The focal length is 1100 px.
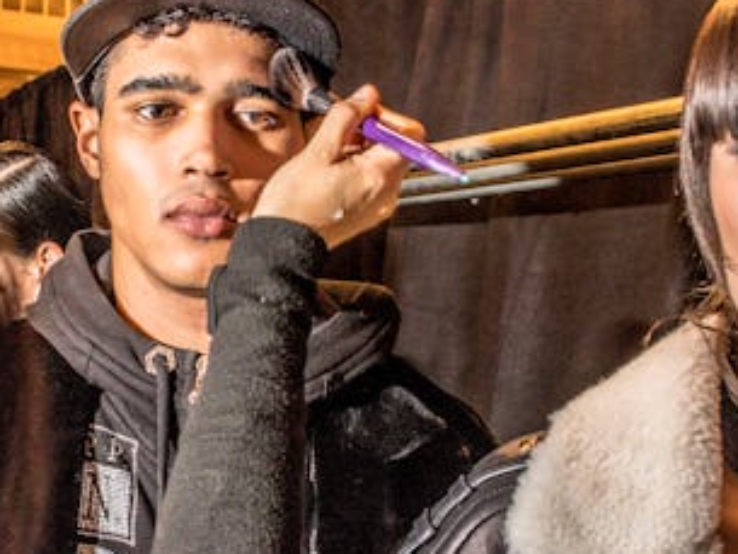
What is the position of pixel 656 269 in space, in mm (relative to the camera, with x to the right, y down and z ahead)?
(586, -13, 2397)

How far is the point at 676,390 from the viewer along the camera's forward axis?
1.11 m

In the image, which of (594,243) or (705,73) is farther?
(594,243)

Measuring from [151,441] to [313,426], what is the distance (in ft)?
0.62

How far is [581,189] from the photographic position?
2.42 meters

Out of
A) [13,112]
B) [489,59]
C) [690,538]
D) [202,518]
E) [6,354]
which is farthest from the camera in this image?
[13,112]

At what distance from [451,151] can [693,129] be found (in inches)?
19.2

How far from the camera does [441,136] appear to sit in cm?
289

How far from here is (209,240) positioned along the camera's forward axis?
128 cm

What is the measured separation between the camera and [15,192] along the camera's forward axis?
2081 mm

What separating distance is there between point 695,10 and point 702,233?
136cm

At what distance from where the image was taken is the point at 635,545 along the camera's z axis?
1.03m

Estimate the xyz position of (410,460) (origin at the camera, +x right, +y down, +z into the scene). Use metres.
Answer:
(0.04, 0.22, 1.30)

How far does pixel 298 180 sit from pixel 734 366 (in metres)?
0.49

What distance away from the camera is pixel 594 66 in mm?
2522

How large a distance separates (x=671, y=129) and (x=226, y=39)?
53 centimetres

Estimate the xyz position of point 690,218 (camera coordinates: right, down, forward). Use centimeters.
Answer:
(31, -6, 112)

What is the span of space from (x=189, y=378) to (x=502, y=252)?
5.27ft

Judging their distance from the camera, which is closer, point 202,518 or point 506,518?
point 202,518

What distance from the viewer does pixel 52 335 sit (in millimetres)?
1301

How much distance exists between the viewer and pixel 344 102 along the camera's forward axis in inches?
42.2

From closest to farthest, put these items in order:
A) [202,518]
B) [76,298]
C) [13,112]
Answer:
[202,518] < [76,298] < [13,112]
